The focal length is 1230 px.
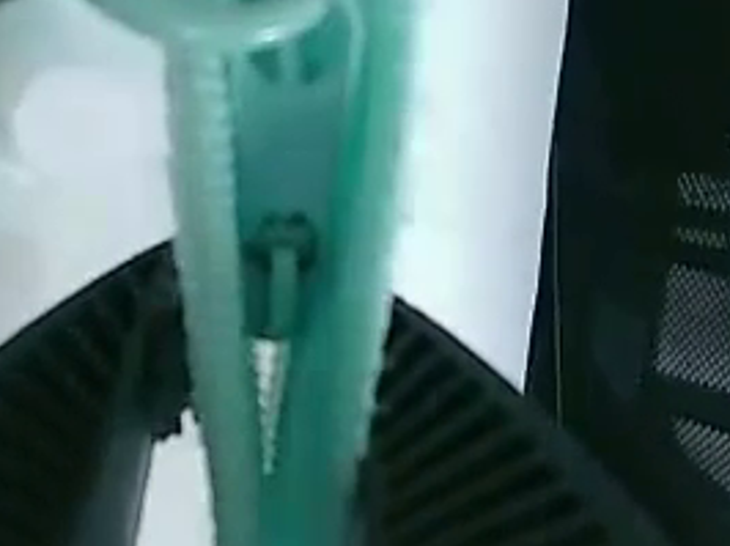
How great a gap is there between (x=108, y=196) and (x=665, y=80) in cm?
35.3

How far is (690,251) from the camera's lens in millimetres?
590

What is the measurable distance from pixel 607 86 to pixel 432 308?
0.21 m

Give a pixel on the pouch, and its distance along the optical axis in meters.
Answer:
(286, 86), 0.098 meters

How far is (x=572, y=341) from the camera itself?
64.5cm

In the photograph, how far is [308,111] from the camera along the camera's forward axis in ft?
0.33

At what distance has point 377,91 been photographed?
99 millimetres

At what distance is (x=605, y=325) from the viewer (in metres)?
0.63

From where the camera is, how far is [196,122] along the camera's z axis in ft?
0.32

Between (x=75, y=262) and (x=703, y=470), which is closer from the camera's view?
(x=75, y=262)

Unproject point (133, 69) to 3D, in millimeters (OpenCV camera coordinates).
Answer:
(-64, -56, 335)

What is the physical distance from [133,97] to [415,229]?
15.3 centimetres

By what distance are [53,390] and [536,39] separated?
428 mm

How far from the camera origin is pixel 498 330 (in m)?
0.52

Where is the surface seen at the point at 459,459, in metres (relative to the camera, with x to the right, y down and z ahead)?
(0.008, 0.015, 0.104)

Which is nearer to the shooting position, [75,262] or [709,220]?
[75,262]

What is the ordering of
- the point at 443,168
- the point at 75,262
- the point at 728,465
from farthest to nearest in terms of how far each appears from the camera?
1. the point at 728,465
2. the point at 443,168
3. the point at 75,262

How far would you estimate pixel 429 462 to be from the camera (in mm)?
104
